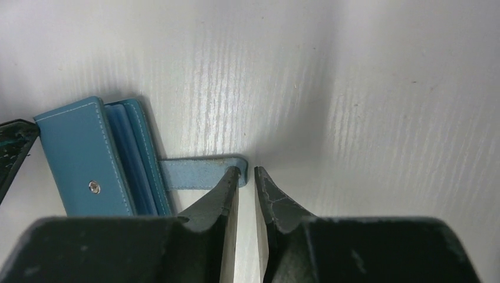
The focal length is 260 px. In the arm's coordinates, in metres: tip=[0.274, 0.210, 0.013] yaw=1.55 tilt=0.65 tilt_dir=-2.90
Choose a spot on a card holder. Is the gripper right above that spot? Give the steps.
Card holder: at (98, 145)
Spot straight below the gripper: (247, 167)
Offset right in the picture ≈ -0.083 m
Offset up in the picture ≈ 0.015 m
Picture right, in the arm's axes = (cos(yaw), sin(yaw)) = (cos(1.55), sin(1.55)) = (0.021, 1.000)
Picture up, in the arm's axes = (-sin(yaw), cos(yaw)) = (-1.000, 0.021)
Move = offset right * picture right + offset up * picture up = -0.083 * (0.021, 1.000) + 0.015 * (-1.000, 0.021) = (-0.017, -0.083) m
Target = tip + move = (0.274, 0.210) + (-0.017, -0.083) = (0.257, 0.127) m
Distance to move = sqrt((-0.017)^2 + (-0.083)^2) = 0.085 m
Lined up (within 0.02 m)? 0.085 >= 0.02, so no
